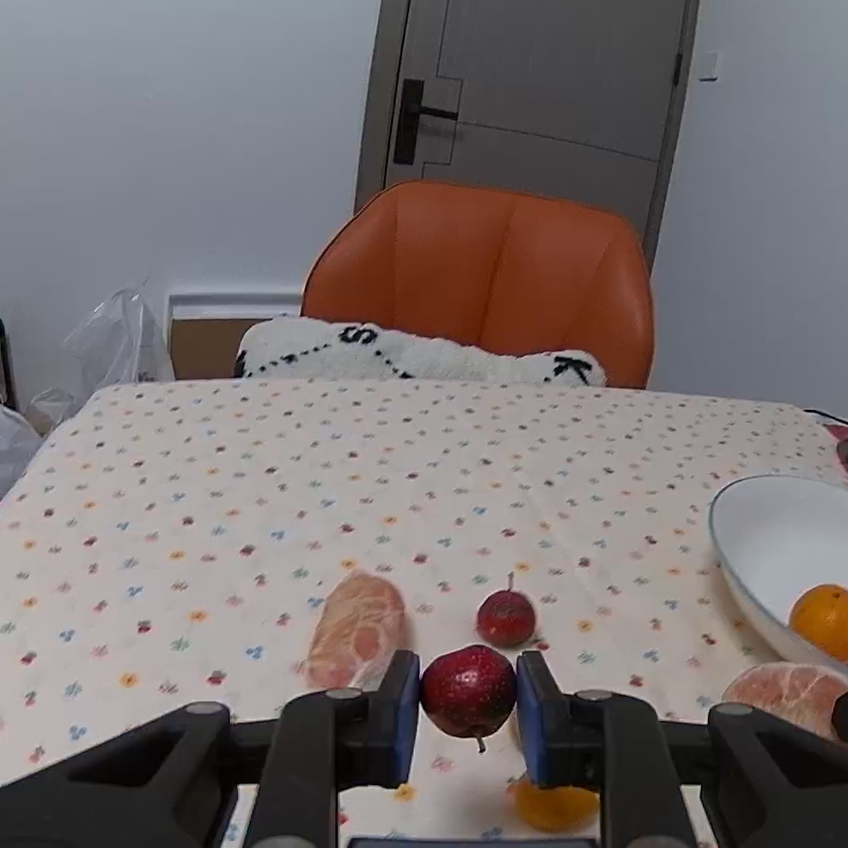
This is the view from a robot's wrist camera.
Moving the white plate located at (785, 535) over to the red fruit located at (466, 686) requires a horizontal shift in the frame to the left.
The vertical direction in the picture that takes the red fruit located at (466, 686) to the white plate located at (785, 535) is up.
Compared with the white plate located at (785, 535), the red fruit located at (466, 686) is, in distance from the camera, closer.
